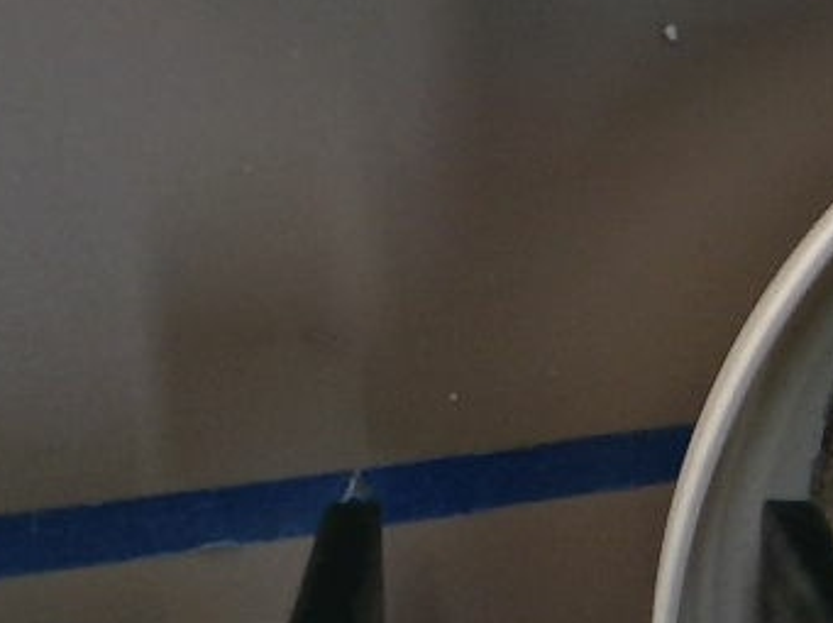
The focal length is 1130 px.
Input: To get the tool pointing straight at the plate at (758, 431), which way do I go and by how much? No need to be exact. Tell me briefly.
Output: Approximately 3 cm to the right and 2 cm up.
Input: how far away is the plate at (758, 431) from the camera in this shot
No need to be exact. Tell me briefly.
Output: Somewhere near 17 cm.
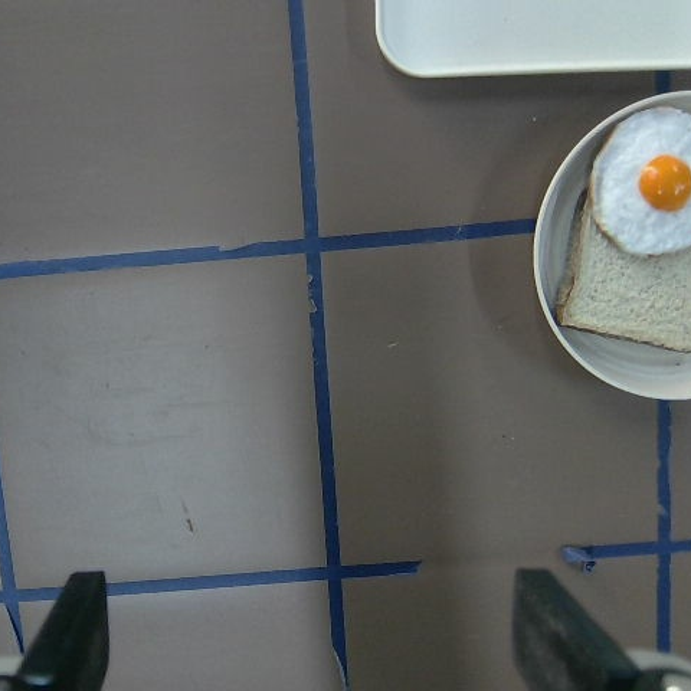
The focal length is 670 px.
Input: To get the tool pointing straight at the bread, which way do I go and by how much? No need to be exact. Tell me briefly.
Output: Approximately 23 cm to the right and 6 cm up.
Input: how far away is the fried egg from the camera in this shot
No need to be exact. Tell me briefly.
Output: Somewhere near 42 cm.
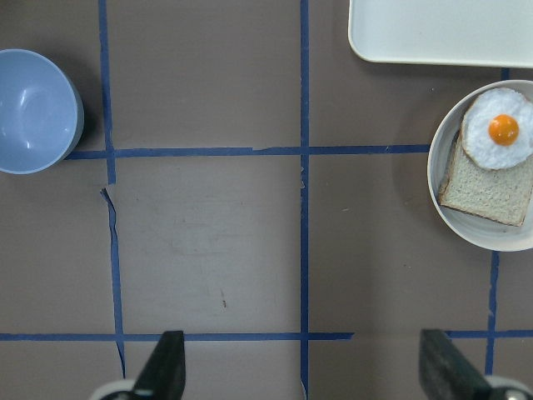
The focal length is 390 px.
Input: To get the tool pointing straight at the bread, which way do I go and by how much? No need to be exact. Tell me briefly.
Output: Approximately 25 cm to the right and 3 cm up.
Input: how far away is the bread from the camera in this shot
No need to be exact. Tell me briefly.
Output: Somewhere near 46 cm.
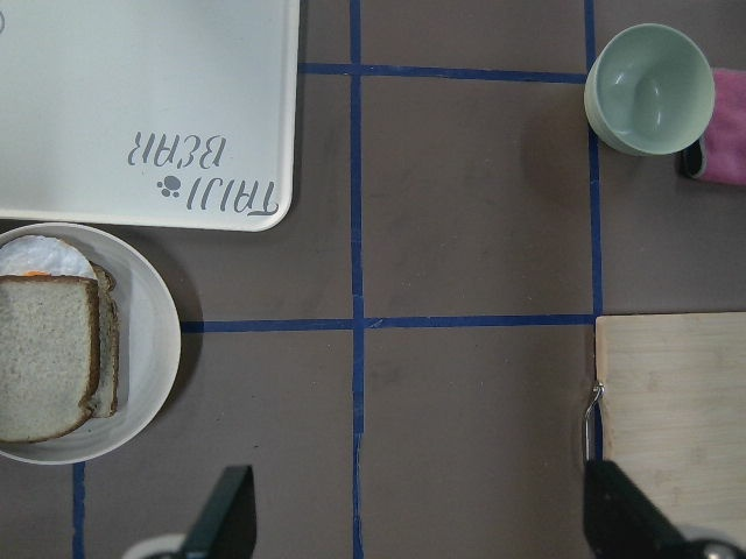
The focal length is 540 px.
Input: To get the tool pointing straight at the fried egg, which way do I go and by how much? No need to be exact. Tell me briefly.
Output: Approximately 30 cm to the left and 5 cm up.
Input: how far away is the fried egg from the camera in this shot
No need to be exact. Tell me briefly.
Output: Somewhere near 45 cm.
